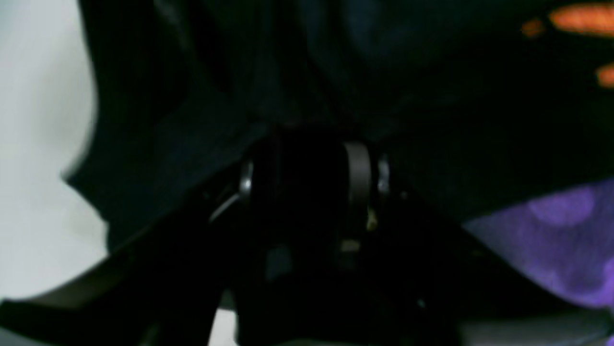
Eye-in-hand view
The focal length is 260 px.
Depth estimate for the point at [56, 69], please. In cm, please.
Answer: 18.7
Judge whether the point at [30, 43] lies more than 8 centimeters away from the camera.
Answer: Yes
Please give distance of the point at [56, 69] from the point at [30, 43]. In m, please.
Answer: 0.024
